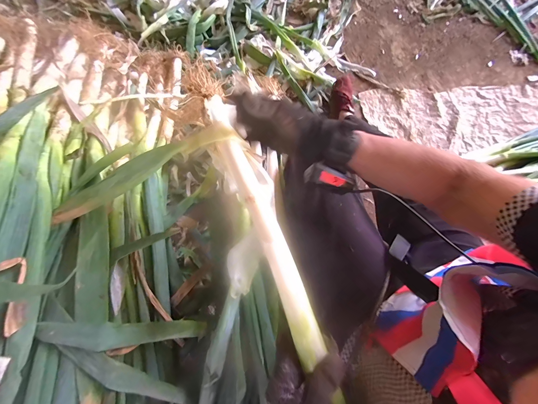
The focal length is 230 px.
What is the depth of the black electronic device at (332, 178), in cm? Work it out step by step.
Endpoints: (304, 170), (354, 187)
Real size ≈ 7.6 cm
Size in the image = √((354 − 304)² + (187 − 170)²) = 53 px
Distance = focal length × real size ÷ size in the image = 230 × 7.6 ÷ 53 = 33.0 cm
